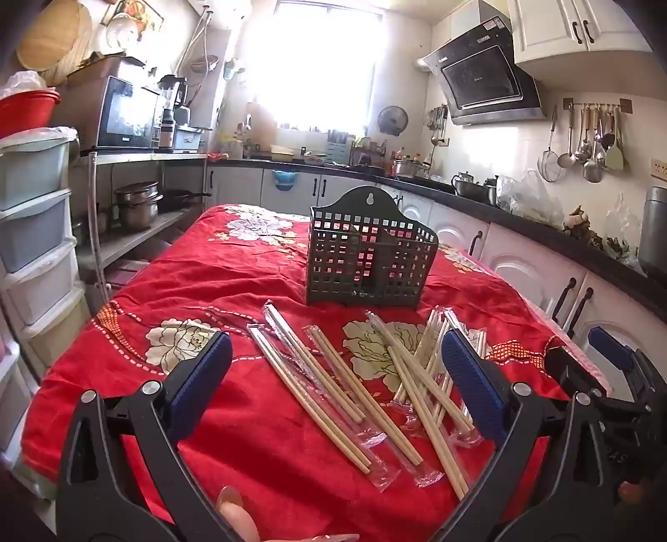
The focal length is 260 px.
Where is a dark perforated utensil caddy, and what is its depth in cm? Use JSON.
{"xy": [369, 254], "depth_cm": 33.4}
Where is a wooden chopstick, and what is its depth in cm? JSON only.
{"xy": [378, 415], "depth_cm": 18.6}
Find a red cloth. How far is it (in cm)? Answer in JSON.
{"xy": [253, 441], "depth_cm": 13.6}
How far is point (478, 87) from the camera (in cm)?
111.9
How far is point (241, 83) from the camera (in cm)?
180.5
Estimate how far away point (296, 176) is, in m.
1.682
